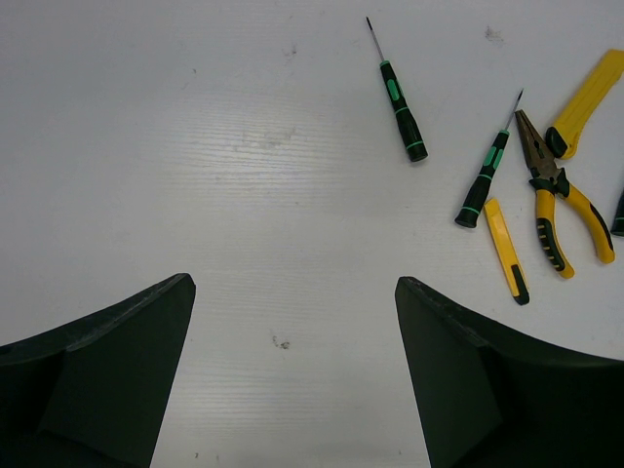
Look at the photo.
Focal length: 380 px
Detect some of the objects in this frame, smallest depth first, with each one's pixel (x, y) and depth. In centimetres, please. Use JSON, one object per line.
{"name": "green black screwdriver", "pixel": [477, 196], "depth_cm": 34.2}
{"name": "green black screwdriver", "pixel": [411, 136], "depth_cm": 34.2}
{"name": "yellow utility knife", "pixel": [512, 268], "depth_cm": 34.6}
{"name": "yellow black pliers", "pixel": [549, 181], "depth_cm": 34.6}
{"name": "yellow utility knife", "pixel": [562, 138], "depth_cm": 34.6}

